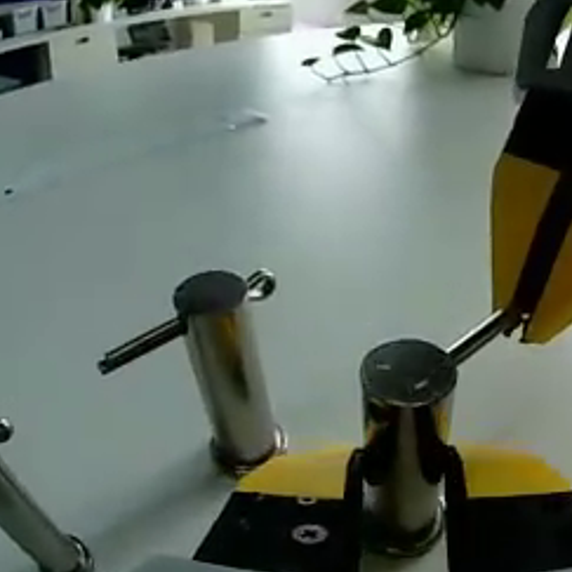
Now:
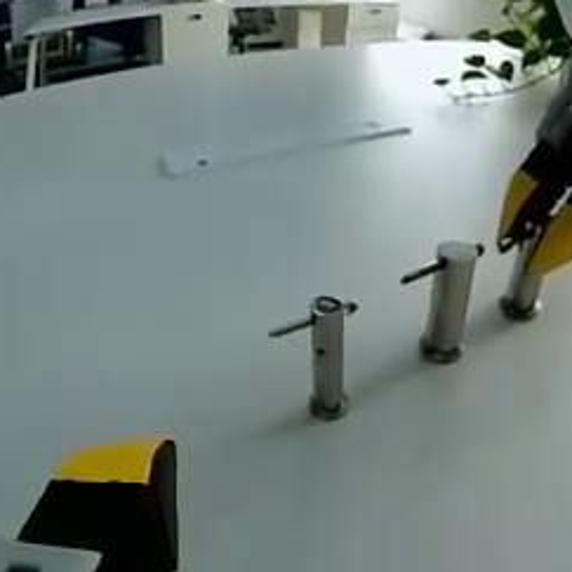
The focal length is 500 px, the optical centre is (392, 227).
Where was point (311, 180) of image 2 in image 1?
[124, 195]
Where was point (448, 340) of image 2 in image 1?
[248, 442]
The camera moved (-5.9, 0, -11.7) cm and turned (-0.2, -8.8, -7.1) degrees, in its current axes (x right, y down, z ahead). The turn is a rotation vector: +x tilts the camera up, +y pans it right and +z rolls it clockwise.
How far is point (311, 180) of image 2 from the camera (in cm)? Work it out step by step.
Same point in image 1: (124, 195)
Lens distortion: too large to triangulate
Depth: about 45.6 cm
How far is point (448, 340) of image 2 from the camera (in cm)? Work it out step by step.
Same point in image 1: (248, 442)
Lens distortion: too large to triangulate
Depth: about 25.8 cm
